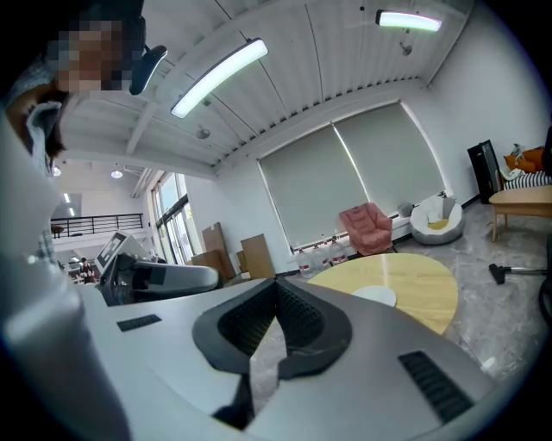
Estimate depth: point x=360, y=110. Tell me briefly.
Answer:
In this image, the depth of point x=360, y=110 is roughly 1.84 m.
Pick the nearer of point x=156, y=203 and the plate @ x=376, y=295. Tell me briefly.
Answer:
Looking at point x=156, y=203 and the plate @ x=376, y=295, what sits nearer the lens is the plate @ x=376, y=295.
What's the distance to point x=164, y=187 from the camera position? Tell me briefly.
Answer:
Point x=164, y=187 sits 4.51 m from the camera.
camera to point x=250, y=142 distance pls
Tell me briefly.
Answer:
Along the camera's viewing axis, point x=250, y=142 is 2.49 m out.
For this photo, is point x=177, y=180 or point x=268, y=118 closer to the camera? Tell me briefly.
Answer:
Between point x=177, y=180 and point x=268, y=118, the one that comes first in depth is point x=268, y=118.
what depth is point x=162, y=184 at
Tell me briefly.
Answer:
From where the picture was taken, point x=162, y=184 is about 4.59 m away.
